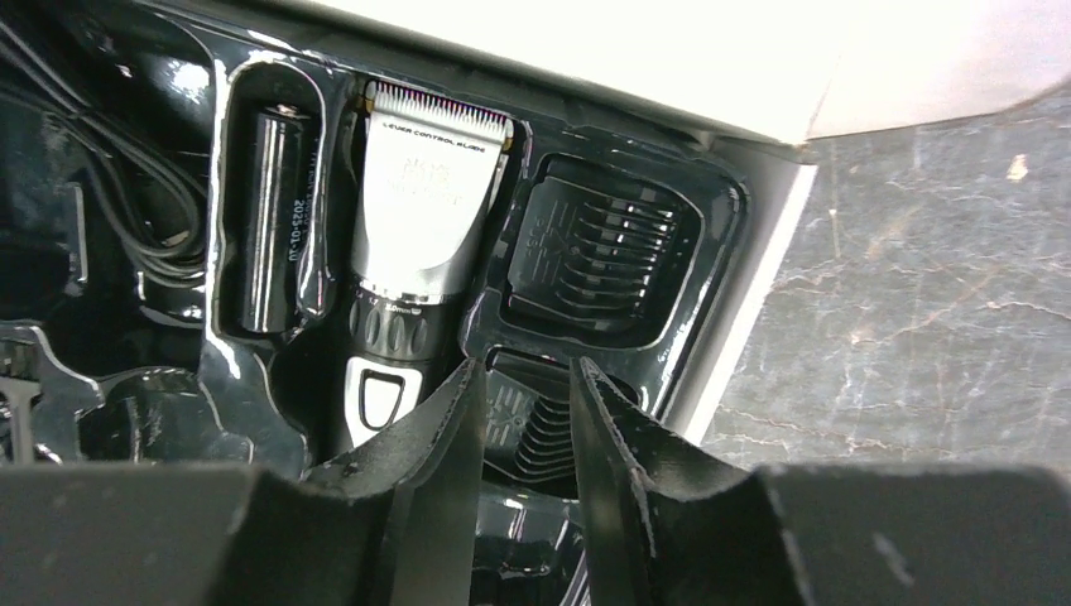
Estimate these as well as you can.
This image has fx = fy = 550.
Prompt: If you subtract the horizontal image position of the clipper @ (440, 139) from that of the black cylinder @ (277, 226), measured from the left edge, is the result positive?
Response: no

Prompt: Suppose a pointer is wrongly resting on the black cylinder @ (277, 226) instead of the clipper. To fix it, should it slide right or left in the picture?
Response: right

